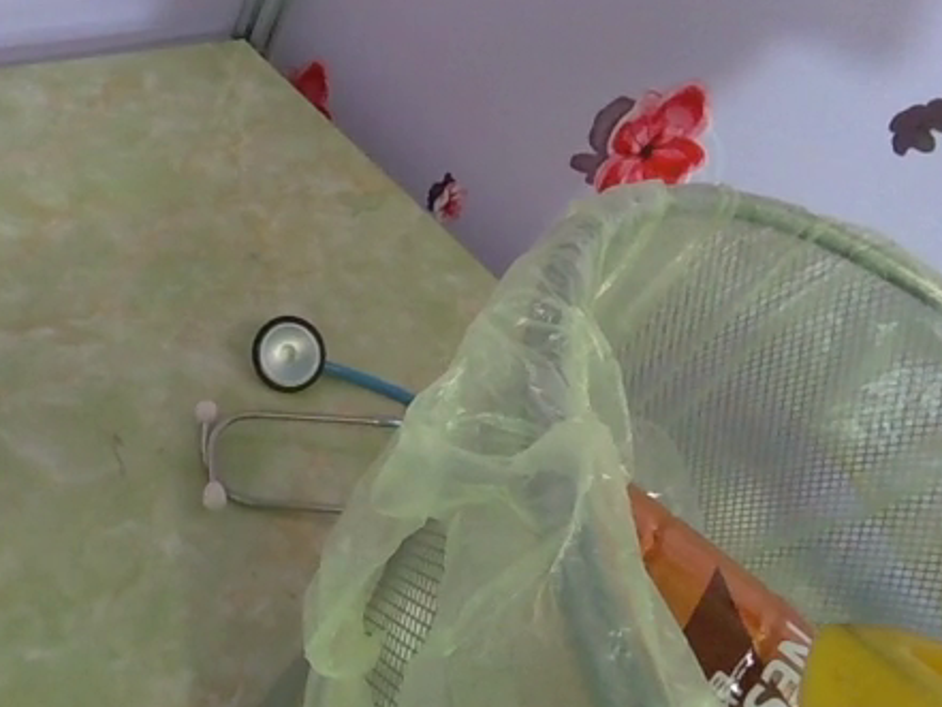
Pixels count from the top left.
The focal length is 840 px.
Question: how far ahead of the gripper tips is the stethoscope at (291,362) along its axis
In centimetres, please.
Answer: approximately 36.8 cm

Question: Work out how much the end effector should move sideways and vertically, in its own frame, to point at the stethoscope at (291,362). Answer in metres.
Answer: left: 0.062 m; down: 0.181 m

